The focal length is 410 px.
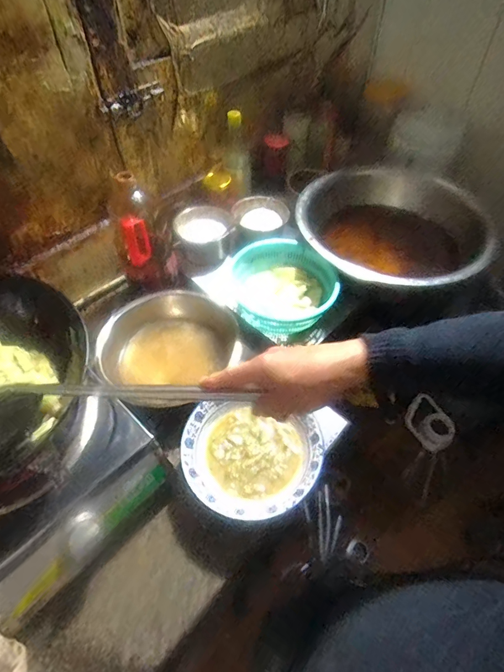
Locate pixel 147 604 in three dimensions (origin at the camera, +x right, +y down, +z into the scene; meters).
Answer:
(-0.143, 0.365, 0.584)

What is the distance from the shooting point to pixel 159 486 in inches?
24.85

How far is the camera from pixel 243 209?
3.314ft

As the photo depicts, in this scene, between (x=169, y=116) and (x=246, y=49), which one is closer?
(x=169, y=116)

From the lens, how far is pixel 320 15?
0.98m

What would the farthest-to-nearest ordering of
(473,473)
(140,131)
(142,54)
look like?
1. (140,131)
2. (142,54)
3. (473,473)

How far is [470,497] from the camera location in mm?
511

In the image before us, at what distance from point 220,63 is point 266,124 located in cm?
20.7

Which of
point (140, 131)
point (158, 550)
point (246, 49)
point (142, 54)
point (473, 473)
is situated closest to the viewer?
point (473, 473)

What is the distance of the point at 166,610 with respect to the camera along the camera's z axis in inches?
22.78

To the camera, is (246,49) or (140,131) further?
(246,49)

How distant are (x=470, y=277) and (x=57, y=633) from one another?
0.86 meters

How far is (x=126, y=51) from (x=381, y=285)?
0.62m

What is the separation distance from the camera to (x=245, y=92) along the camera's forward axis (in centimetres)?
104.4

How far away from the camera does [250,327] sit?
83.3 cm

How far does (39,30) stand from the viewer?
58.7 cm

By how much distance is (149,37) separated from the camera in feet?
2.35

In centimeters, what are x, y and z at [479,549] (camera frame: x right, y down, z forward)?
(27.7, 25.8, 50.9)

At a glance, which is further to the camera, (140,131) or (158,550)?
(140,131)

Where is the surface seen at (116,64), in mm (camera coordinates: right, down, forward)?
(-234, -470, 693)

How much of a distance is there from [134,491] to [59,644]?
0.20 m

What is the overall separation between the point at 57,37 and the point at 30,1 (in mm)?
52

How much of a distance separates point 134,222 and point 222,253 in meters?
0.25
